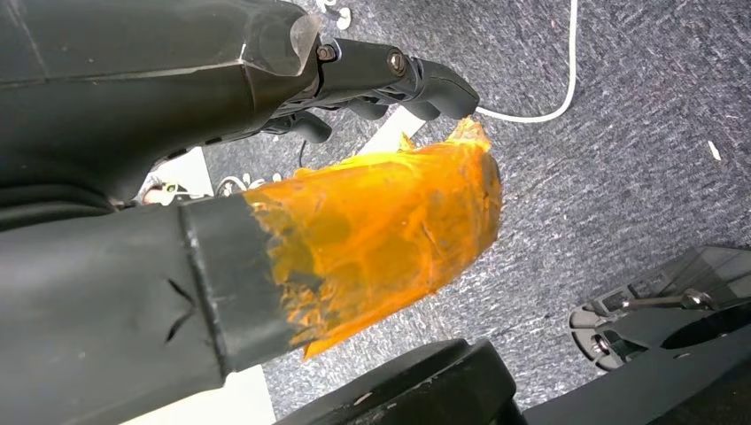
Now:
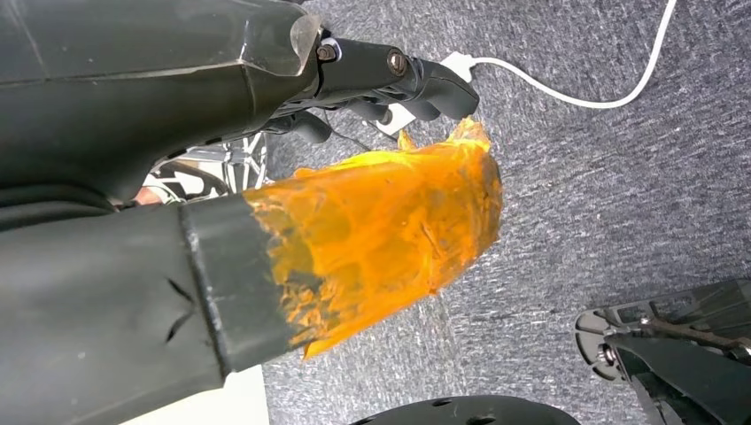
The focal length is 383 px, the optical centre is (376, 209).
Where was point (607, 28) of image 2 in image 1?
[531, 54]
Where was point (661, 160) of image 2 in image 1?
[605, 156]
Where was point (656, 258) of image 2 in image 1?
[624, 244]
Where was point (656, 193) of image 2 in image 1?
[608, 185]
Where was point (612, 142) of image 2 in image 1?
[560, 149]
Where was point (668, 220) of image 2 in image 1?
[625, 208]
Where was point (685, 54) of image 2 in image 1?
[599, 63]
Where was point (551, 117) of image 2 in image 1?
[503, 137]
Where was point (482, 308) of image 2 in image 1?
[482, 328]
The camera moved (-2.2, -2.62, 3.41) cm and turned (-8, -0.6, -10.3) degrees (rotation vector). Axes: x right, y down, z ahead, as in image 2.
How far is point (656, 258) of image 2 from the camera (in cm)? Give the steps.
Match in image 1: (624, 244)
Lens distortion: small
Without the rotation = (624, 244) rotated by (8, 0.6, 10.3) degrees = (621, 235)
Shift in x = 621 - 656 = -35 px
Pixels from centre = 621 - 376 = 245 px
Depth = (focal length × move right - pixels from centre × move ahead) / shift = (383 × (-2.2) - 245 × 3.41) / (-35) = (-842.6 - 835.45) / (-35) = -1678.05 / (-35) = 47.9 cm
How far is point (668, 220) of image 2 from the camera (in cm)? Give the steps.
Match in image 1: (625, 208)
Lens distortion: small
Without the rotation = (625, 208) rotated by (8, 0.6, 10.3) degrees = (632, 200)
Shift in x = 632 - 668 = -36 px
Pixels from centre = 632 - 376 = 256 px
Depth = (focal length × move right - pixels from centre × move ahead) / shift = (383 × (-2.2) - 256 × 3.41) / (-36) = (-842.6 - 872.96) / (-36) = -1715.56 / (-36) = 47.7 cm
